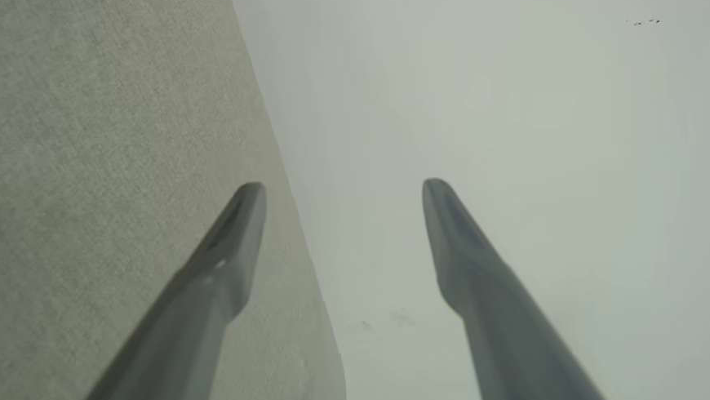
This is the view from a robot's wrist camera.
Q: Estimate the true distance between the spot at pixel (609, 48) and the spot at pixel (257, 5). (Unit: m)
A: 0.522 metres.
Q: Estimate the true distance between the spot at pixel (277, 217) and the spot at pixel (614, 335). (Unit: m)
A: 0.926 metres.
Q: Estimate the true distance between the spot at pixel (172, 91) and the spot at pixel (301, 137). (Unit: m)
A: 0.451 metres.
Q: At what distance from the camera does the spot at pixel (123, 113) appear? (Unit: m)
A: 0.199 metres.
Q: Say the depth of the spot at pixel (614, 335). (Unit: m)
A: 0.943 metres.
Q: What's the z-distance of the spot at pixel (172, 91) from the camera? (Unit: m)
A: 0.239 metres.
